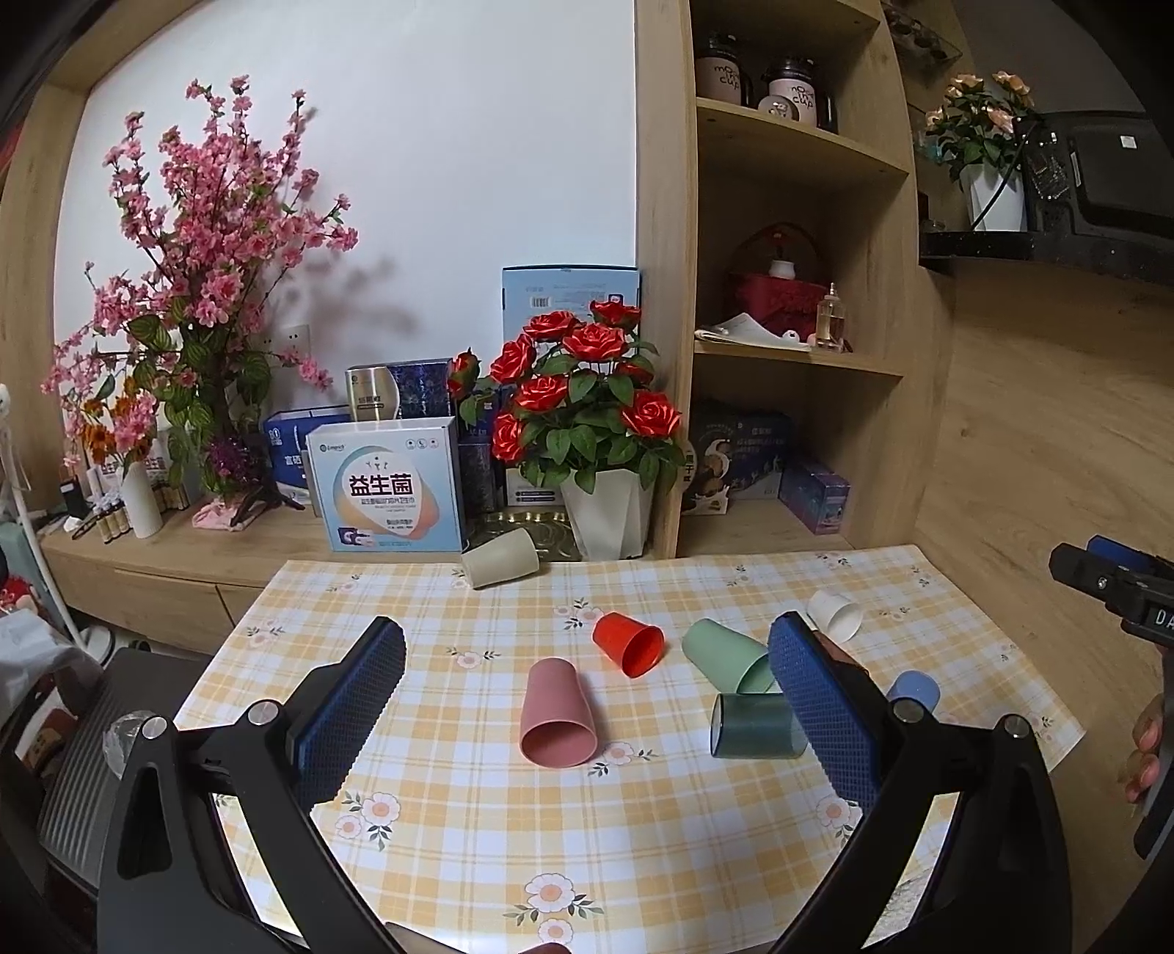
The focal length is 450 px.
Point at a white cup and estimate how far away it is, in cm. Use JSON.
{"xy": [837, 617], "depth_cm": 54.6}
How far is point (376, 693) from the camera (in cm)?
8.8
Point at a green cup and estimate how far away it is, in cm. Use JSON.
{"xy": [727, 657], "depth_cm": 45.0}
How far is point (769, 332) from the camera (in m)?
0.723
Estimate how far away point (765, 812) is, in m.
0.317
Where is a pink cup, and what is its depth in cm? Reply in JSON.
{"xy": [556, 737], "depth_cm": 40.1}
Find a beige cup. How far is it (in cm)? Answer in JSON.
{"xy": [507, 558], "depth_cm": 65.5}
